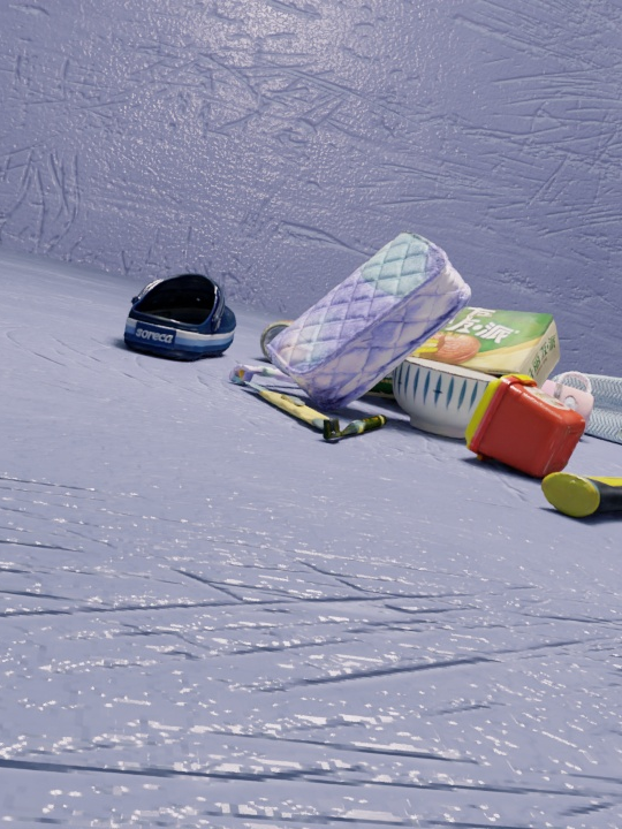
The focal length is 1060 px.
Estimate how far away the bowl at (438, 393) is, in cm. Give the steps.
Endpoints: (392, 373), (481, 396)
Physical span ≈ 9.2 cm
Span in pixels = √((481 − 392)² + (396 − 373)²) = 92 px
Depth = focal length × physical span / span in pixels = 1060 × 9.2 / 92 = 106.0 cm
